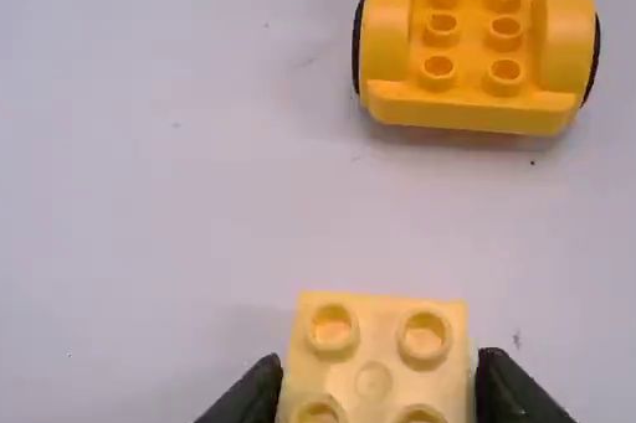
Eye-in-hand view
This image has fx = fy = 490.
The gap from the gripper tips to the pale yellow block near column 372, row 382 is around 18 mm.
